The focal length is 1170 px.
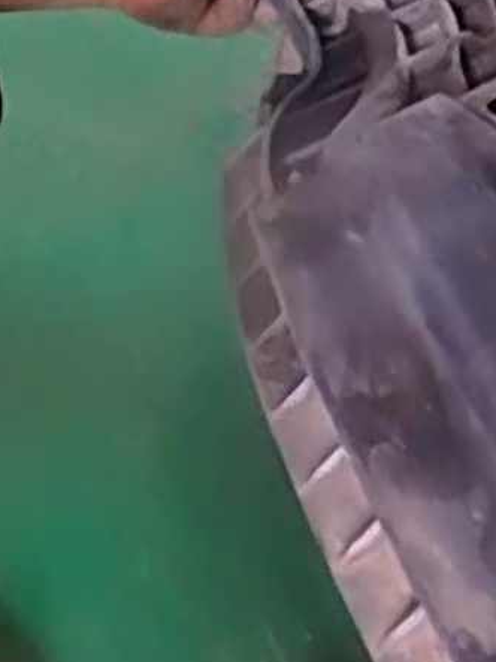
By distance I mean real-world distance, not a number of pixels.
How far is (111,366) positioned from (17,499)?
84mm

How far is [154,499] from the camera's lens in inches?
22.16

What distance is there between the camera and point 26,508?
567mm

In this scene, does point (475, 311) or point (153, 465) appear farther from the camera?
point (153, 465)

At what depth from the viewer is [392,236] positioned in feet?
1.235

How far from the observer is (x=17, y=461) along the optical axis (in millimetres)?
582

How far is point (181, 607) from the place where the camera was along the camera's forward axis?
0.532m

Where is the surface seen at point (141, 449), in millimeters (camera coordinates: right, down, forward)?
(-53, 57, 580)

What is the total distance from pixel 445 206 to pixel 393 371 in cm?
6.0

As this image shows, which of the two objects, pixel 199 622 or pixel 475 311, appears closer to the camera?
pixel 475 311

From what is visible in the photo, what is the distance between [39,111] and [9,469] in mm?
217

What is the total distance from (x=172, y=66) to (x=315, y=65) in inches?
9.73

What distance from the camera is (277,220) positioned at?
39.4 cm

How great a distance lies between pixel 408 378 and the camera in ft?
1.143

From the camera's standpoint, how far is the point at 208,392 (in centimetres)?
59.1

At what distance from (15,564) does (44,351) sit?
0.118m

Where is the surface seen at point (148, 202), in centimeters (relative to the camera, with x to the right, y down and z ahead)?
(-5.6, -7.2, 65.5)

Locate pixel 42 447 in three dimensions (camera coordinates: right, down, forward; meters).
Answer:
(-0.102, 0.057, 0.585)

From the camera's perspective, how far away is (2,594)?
544 millimetres

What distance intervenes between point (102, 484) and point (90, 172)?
0.189 meters
